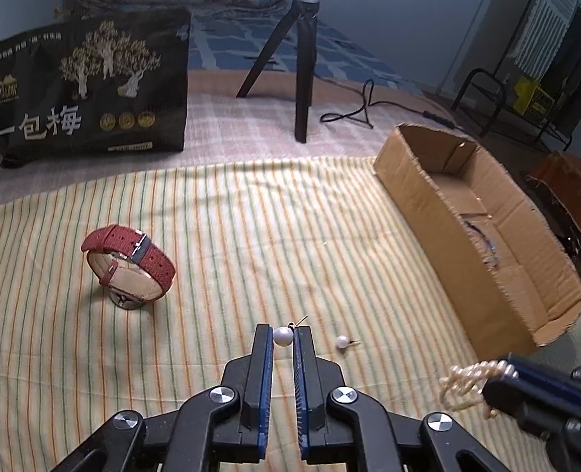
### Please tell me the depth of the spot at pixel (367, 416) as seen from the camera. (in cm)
6.9 cm

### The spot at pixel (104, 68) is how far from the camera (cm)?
21.3 cm

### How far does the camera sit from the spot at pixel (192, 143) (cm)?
31.7 cm

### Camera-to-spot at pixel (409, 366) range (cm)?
20.4 cm

